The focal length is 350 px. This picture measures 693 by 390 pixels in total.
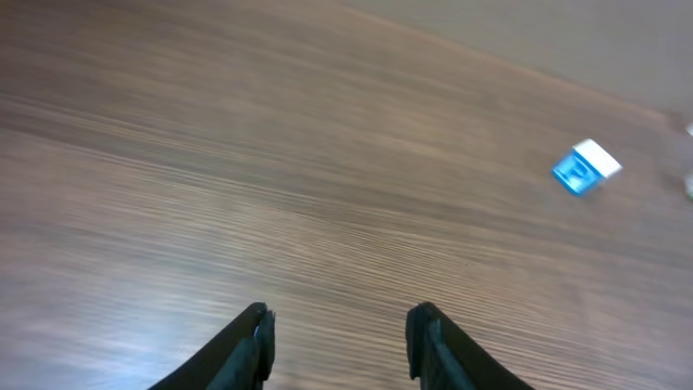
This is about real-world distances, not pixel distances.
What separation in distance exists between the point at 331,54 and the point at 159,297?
247 millimetres

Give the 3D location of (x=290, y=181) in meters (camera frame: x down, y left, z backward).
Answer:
(-0.009, 0.037, -0.228)

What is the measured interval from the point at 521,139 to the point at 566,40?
157 mm

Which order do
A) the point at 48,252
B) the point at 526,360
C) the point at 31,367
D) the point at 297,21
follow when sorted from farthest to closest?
the point at 297,21
the point at 526,360
the point at 48,252
the point at 31,367

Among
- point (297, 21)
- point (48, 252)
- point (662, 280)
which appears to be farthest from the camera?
point (297, 21)

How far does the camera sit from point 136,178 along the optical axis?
0.662 feet

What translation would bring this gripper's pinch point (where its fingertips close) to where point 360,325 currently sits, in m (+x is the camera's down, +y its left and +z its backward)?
(0.034, -0.007, -0.090)

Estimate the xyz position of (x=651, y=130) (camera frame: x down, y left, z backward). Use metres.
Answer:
(-0.074, -0.343, -0.393)

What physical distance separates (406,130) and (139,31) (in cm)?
22.7

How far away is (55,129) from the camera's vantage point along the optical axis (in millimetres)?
207

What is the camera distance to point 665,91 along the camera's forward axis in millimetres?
410

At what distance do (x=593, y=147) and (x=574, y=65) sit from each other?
6.72 inches

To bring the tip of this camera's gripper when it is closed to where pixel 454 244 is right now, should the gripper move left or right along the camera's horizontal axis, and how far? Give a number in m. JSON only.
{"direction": "right", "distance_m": 0.071}

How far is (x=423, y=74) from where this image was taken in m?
0.34

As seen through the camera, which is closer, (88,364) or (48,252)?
(88,364)

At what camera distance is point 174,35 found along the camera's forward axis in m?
0.28

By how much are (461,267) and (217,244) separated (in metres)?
0.15

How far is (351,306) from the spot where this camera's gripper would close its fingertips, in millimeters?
98

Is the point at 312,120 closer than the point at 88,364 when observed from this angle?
No

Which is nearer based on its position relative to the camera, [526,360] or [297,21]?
[526,360]

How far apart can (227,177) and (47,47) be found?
0.542ft

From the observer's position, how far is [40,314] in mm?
152

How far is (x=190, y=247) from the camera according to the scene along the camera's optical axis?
0.19 m

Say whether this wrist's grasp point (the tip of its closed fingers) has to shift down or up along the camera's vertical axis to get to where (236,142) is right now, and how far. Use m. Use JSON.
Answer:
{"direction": "up", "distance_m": 0.070}

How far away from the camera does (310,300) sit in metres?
0.19

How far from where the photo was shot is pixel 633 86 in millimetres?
411

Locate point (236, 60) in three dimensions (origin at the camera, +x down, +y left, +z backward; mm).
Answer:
(-110, 90, -284)
